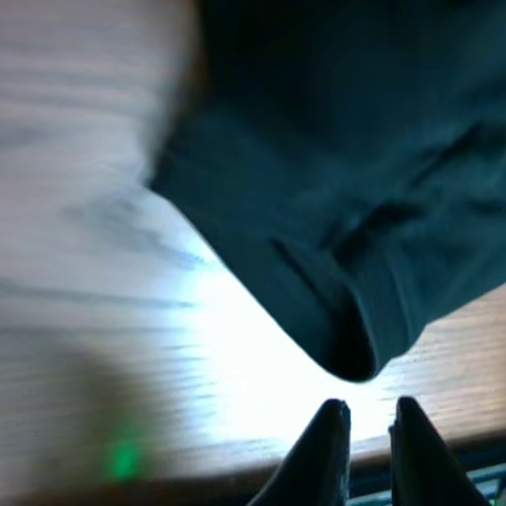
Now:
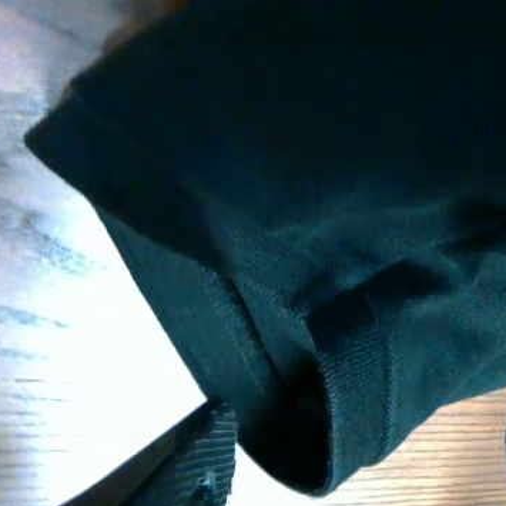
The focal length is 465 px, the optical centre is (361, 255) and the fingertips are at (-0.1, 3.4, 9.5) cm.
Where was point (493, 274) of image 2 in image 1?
[454, 196]
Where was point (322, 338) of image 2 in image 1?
[346, 263]
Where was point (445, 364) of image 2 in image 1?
[440, 269]
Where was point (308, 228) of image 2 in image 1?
[316, 194]
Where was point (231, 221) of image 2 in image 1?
[273, 202]
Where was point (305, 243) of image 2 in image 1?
[318, 205]
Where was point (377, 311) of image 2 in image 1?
[373, 238]
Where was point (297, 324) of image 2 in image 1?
[330, 260]
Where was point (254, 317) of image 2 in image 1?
[307, 272]
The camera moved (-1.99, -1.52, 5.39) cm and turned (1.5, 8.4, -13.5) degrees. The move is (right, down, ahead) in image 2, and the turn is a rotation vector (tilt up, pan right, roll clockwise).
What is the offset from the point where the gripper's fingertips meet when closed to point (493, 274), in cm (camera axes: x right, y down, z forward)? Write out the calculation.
In image 1: (454, 196)
Lens distortion: small
With the camera's turn undone = (454, 196) rotated by (-1.5, -8.4, 13.5) degrees = (395, 224)
Shift in x = 395 − 493 = -98 px
Pixels from centre = 395 − 361 = 34 px
Depth = (focal length × move right − pixels from centre × move ahead) ÷ shift = (465 × (-1.99) − 34 × 5.39) ÷ (-98) = (-925.35 − 183.26) ÷ (-98) = -1108.61 ÷ (-98) = 11.3 cm
Right of the camera = (x − centre x) × depth ÷ focal length = (493 − 361) × 11.3 ÷ 465 = 3.2 cm
Down from the camera = (y − centre y) × depth ÷ focal length = (274 − 255) × 11.3 ÷ 465 = 0.5 cm
Offset = (right, down, depth) − fingertips = (3.2, 0.5, 11.3) − (-0.1, 3.4, 9.5) = (3.3, -2.9, 1.8) cm
Would the fingertips close on that exact spot? no
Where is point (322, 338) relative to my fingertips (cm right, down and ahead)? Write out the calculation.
In image 1: (346, 263)
Lens distortion: small
With the camera's turn undone = (346, 263) rotated by (-1.5, -8.4, 13.5) degrees = (275, 263)
Shift in y = 263 − 338 = -75 px
Pixels from centre = 263 − 255 = 8 px
Depth = (focal length × move down − pixels from centre × move ahead) ÷ shift = (465 × (-1.52) − 8 × 5.39) ÷ (-75) = (-706.8 − 43.12) ÷ (-75) = -749.92 ÷ (-75) = 10.0 cm
Right of the camera = (x − centre x) × depth ÷ focal length = (322 − 361) × 10.0 ÷ 465 = -0.8 cm
Down from the camera = (y − centre y) × depth ÷ focal length = (338 − 255) × 10.0 ÷ 465 = 1.8 cm
Offset = (right, down, depth) − fingertips = (-0.8, 1.8, 10.0) − (-0.1, 3.4, 9.5) = (-0.7, -1.6, 0.5) cm
Would the fingertips close on that exact spot? maybe
